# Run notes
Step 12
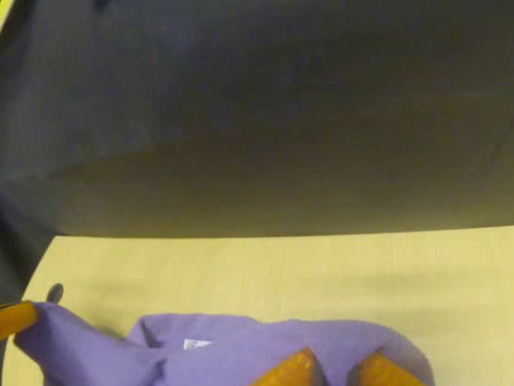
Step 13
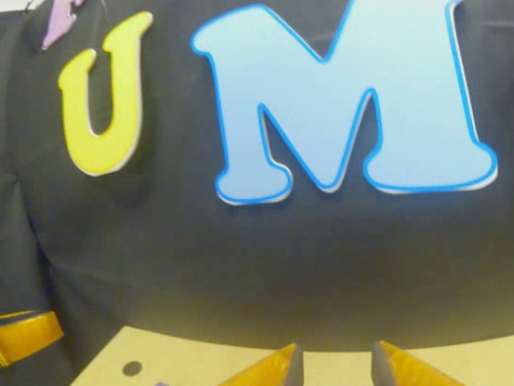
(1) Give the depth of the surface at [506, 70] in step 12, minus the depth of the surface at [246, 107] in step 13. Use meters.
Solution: -0.215 m
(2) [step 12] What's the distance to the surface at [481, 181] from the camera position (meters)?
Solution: 0.250 m
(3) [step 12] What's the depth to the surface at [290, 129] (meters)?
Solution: 0.265 m
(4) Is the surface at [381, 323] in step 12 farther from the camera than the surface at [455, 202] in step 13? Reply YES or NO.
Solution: NO
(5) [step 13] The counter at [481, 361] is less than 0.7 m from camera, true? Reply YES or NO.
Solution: YES
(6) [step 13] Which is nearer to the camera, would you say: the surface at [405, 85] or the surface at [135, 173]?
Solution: the surface at [405, 85]
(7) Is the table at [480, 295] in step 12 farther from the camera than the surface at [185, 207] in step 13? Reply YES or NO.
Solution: NO
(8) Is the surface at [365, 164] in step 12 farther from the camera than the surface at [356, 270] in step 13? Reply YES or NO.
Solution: NO
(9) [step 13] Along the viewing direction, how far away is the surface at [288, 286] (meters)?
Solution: 0.458 m
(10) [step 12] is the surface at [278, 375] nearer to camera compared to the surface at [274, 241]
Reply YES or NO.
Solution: YES
